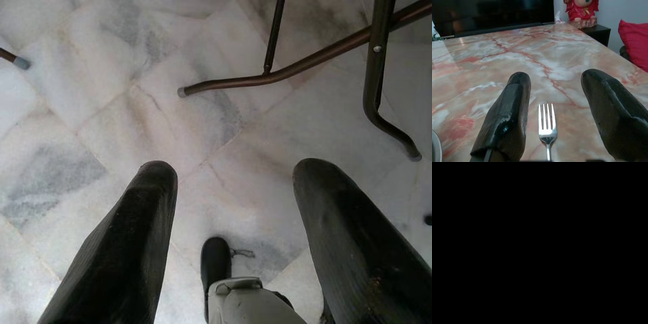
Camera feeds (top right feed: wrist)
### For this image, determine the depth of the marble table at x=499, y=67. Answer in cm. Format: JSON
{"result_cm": 35.8}

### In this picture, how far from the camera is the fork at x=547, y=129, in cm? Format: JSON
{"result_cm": 17.6}

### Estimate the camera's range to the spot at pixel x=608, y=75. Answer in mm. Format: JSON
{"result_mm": 81}

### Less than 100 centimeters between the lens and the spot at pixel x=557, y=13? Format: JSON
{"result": false}

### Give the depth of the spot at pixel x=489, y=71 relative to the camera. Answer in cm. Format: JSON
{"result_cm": 34.7}

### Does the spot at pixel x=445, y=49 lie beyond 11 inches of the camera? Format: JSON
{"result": true}

